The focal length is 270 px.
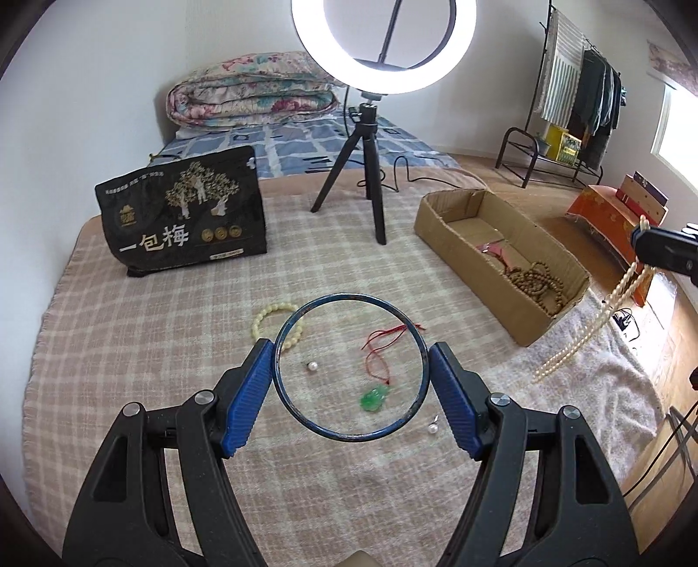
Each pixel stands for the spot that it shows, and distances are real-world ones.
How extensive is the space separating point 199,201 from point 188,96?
33.54 inches

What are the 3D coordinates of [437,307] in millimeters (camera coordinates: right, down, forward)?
(106, 39, 312)

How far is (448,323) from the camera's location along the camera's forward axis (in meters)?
0.294

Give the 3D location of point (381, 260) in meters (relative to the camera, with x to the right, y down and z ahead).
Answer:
(0.043, -0.020, 0.366)

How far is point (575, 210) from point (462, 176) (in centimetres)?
127.9

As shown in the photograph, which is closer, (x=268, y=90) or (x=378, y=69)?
(x=378, y=69)

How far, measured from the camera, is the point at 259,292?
0.311m

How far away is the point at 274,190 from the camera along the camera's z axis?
1.606ft

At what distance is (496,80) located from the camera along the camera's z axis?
4.654 ft

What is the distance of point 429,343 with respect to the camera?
0.275 m

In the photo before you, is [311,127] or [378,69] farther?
[311,127]

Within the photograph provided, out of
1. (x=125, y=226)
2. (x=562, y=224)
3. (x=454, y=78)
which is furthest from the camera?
(x=454, y=78)

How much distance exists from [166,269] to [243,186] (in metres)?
0.169

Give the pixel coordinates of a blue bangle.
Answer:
(349, 296)

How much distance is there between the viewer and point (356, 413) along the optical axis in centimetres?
21.8

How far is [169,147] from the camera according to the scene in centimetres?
79.7

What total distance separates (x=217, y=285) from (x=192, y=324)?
0.209ft

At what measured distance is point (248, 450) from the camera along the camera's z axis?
183 mm
